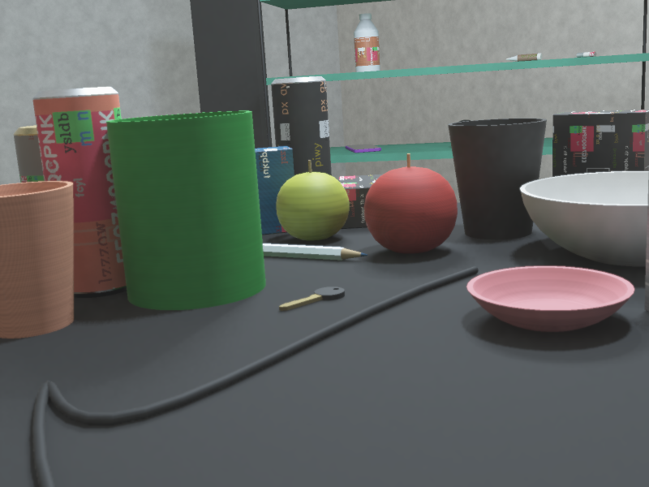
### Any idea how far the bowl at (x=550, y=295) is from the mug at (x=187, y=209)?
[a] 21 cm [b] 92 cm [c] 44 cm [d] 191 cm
a

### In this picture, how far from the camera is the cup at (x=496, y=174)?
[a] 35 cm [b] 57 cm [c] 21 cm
b

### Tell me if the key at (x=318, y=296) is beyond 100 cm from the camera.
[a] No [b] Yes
a

